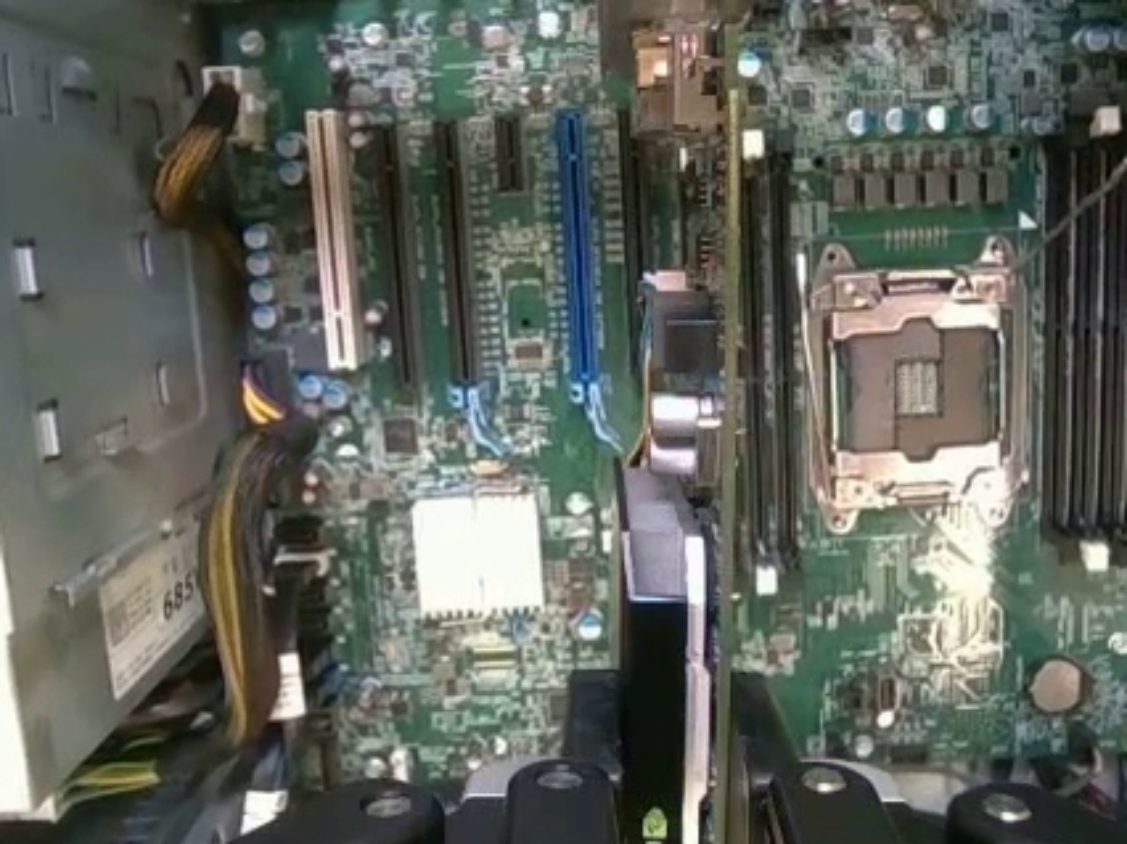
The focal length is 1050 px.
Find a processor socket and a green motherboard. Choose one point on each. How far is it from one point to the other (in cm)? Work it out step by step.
Processor socket: pixel (919, 350), depth ~ 35.9 cm
Green motherboard: pixel (914, 91), depth ~ 34.6 cm
Gap in the image plane ~ 8.6 cm
Depth gap = 35.9 - 34.6 = 1.3 cm
Distance = sqrt(gap in the image plane**2 + depth gap**2) = sqrt(8.6**2 + 1.3**2) = 8.7 cm
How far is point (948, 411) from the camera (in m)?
0.363
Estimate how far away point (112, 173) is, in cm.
28.5
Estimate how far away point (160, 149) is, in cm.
31.4
